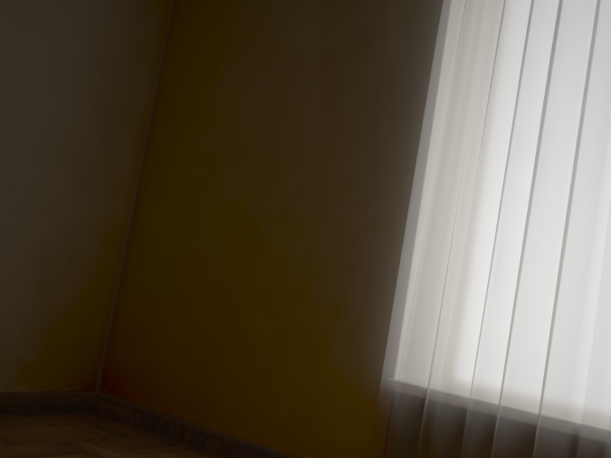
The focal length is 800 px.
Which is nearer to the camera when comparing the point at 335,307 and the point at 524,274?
the point at 524,274

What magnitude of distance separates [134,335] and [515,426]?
2033 mm

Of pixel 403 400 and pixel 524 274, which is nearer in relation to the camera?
pixel 524 274

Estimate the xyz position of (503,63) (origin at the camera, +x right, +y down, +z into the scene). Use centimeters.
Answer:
(70, -59, 278)

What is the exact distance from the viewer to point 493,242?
272 cm

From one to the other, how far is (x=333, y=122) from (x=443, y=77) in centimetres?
59

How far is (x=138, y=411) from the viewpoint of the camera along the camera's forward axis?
382 centimetres

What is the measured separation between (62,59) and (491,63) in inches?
78.9

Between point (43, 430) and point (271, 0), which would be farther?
point (271, 0)

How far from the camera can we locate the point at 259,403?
11.0 ft

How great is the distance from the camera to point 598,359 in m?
2.41

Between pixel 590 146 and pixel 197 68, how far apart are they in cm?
211

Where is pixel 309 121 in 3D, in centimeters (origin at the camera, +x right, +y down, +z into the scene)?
(2, -46, 344)

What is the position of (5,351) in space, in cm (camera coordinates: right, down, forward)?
(-131, 54, 365)

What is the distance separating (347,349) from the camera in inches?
123

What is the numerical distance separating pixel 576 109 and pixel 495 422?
107cm

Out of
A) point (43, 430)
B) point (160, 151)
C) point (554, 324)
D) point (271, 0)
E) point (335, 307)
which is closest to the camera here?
point (554, 324)

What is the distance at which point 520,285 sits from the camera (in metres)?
2.58

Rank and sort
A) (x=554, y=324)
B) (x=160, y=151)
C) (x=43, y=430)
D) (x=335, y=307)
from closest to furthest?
(x=554, y=324) < (x=335, y=307) < (x=43, y=430) < (x=160, y=151)

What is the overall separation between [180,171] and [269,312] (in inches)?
36.3

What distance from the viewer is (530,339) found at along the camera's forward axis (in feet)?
8.43

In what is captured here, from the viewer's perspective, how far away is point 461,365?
271 centimetres

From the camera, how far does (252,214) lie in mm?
3560
